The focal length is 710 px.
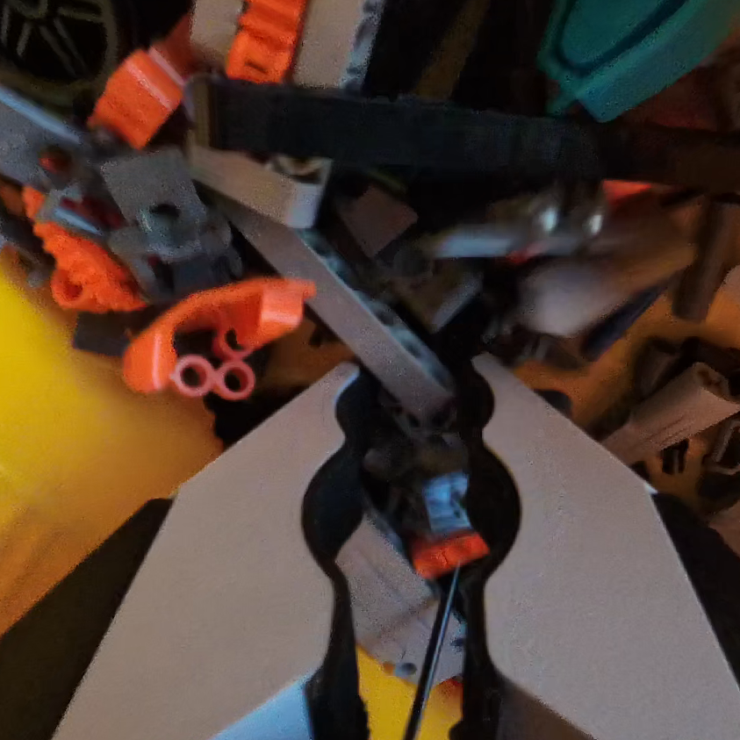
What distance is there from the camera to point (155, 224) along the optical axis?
11.5 centimetres

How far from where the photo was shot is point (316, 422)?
0.111 meters

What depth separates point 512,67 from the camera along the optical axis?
4.43 inches

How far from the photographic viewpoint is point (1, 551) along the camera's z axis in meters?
0.117

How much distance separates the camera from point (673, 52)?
0.086 metres

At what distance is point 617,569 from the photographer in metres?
0.080

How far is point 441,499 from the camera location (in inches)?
5.92

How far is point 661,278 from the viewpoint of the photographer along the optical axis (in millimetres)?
124
